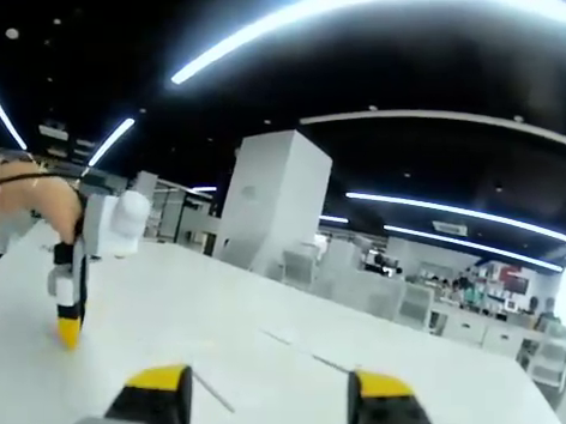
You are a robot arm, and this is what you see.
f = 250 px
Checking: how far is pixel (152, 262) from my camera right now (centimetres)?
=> 89.0cm
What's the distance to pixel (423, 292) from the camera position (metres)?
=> 1.756m
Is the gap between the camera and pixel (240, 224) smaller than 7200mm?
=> yep
